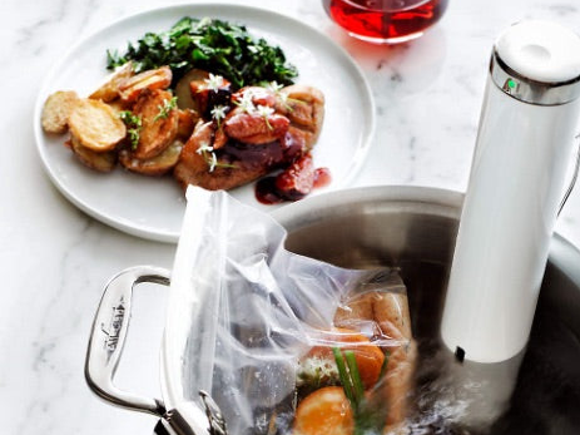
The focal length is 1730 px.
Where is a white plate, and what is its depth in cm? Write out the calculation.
Position in the image: (164, 192)
Endpoints: (39, 154), (365, 79)
Size in pixels = √((365 - 39)² + (154 - 79)²) = 335 px
Real size ≈ 23.3 cm
Depth = focal length · real size / size in pixels = 1730 · 23.3 / 335 = 120.3 cm
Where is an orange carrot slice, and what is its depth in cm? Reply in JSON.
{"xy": [323, 434], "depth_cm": 95.9}
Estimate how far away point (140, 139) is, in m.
1.159
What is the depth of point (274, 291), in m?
0.982
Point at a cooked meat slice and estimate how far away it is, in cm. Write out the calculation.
Position in the image: (253, 138)
Endpoints: (176, 177), (322, 103)
Size in pixels = √((322 - 176)² + (177 - 103)²) = 164 px
Real size ≈ 10.9 cm
Depth = focal length · real size / size in pixels = 1730 · 10.9 / 164 = 115.0 cm
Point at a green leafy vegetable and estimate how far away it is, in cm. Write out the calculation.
Position in the image: (207, 53)
Endpoints: (109, 50), (295, 68)
Size in pixels = √((295 - 109)² + (68 - 50)²) = 187 px
Real size ≈ 13.1 cm
Depth = focal length · real size / size in pixels = 1730 · 13.1 / 187 = 121.2 cm
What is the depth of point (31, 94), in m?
1.229
